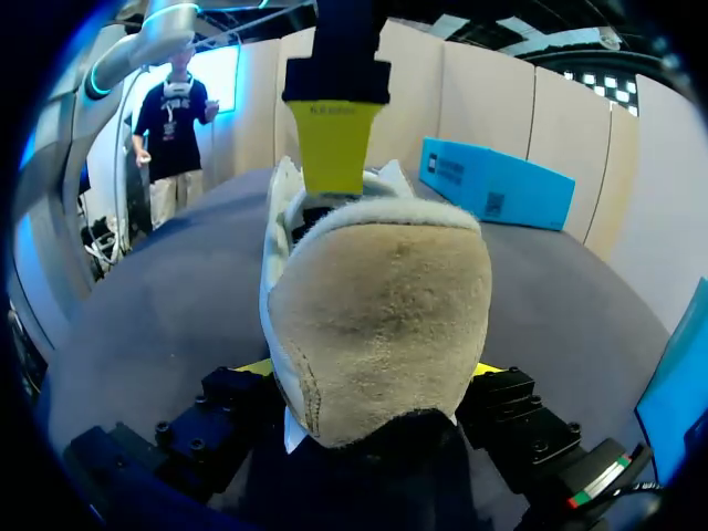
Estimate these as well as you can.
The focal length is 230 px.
**Can you measure the surface at x=207, y=324 to the surface at x=288, y=118?**
Approximately 6.3 feet.

**What is the distance between the camera and the surface at x=491, y=246?**
Approximately 1.0 feet.

**What's the z-distance of the surface at x=207, y=324 from the camera?**
Approximately 0.5 feet.

**From where the camera is, is the surface at x=288, y=118 the more distant one compared to the surface at x=377, y=262? (Y/N)**
Y.

**Guess how far the surface at x=459, y=120 is from the lens.**
Approximately 4.8 feet.

**Estimate the distance between the camera and the surface at x=217, y=117.**
Approximately 4.3 feet.

**What's the range from the camera to the surface at x=505, y=114?**
Approximately 4.3 feet.

